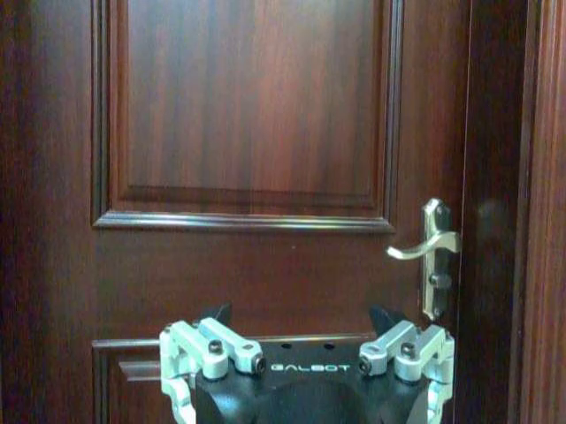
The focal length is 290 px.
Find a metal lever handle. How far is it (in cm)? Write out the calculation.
Pixel: (445, 238)
Endpoints: (386, 251), (460, 240)
Apparent size = √((460 - 386)² + (251 - 240)²) = 75 px
Real size ≈ 11.6 cm
Depth = focal length × real size / apparent size = 290 × 11.6 / 75 = 44.9 cm
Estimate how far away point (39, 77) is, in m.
0.393
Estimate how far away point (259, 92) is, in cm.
43.7
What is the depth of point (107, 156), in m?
0.409
